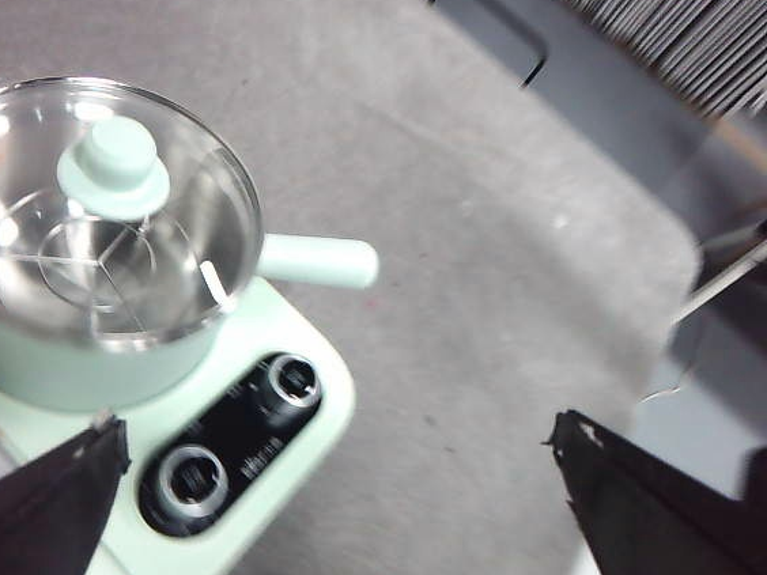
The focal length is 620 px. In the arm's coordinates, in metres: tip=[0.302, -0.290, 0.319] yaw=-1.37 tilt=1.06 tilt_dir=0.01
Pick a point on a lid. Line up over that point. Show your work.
Lid: at (89, 210)
Spot straight below the gripper: below the picture
Error right in the picture ≈ -0.081 m
Error up in the picture ≈ 0.146 m
Picture right, in the arm's axes = (cos(yaw), sin(yaw)) = (cos(-1.37), sin(-1.37)) = (0.199, -0.980)
Picture up, in the arm's axes = (-sin(yaw), cos(yaw)) = (0.980, 0.199)
Move = error right · picture right + error up · picture up = -0.081 · (0.199, -0.980) + 0.146 · (0.980, 0.199) = (0.127, 0.108) m
Target = tip + move = (0.302, -0.290) + (0.127, 0.108) = (0.429, -0.182) m
Distance to move = √(0.127² + 0.108²) = 0.167 m
Lined up before the move (within 0.02 m)? 0.167 ≥ 0.02, so no
